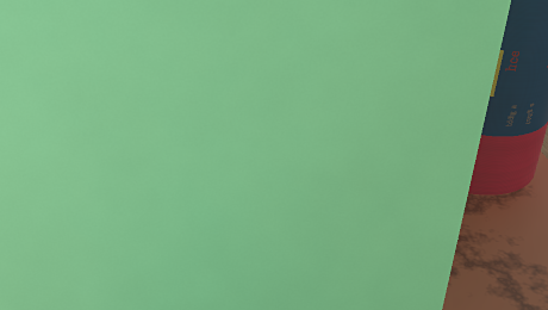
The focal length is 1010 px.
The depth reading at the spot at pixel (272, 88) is 315 millimeters.
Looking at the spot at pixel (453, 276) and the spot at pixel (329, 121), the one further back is the spot at pixel (453, 276).
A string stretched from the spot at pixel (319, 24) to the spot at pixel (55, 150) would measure 93 millimeters.
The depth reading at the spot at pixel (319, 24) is 304 millimeters.
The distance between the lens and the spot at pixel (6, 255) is 342 millimeters.
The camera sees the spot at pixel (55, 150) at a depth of 320 millimeters.
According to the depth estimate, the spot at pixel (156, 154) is 325 millimeters from the camera.
